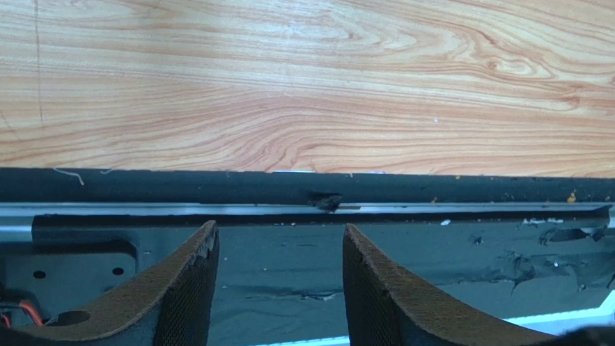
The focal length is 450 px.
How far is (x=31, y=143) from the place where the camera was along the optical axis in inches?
7.98

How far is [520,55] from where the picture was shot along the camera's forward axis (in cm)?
25.5

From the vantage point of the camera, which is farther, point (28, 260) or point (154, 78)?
point (28, 260)

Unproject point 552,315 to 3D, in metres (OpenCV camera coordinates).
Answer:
(0.232, 0.136, 0.440)

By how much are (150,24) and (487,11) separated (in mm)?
165

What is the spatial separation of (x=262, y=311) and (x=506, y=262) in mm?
199

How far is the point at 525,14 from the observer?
9.47 inches

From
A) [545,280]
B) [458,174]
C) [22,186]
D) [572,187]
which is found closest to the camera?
[22,186]

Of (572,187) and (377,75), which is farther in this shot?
(572,187)

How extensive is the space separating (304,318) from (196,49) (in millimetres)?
214

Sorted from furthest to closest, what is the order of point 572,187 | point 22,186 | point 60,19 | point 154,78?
1. point 572,187
2. point 22,186
3. point 154,78
4. point 60,19

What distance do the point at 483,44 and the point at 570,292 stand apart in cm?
29.1

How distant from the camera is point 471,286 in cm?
37.1

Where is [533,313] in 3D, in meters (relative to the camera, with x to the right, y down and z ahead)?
(0.207, 0.130, 0.425)

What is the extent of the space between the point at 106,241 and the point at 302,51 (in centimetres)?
14.9

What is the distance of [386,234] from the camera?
31.0 cm

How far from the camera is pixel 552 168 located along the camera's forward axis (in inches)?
12.63

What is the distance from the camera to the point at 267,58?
21.2 cm

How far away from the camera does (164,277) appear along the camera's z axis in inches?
3.77

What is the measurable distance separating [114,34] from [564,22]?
23.1 cm

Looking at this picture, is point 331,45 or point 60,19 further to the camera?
point 331,45

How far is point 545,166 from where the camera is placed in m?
0.318

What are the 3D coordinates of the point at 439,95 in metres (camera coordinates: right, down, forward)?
(0.073, -0.043, 0.256)
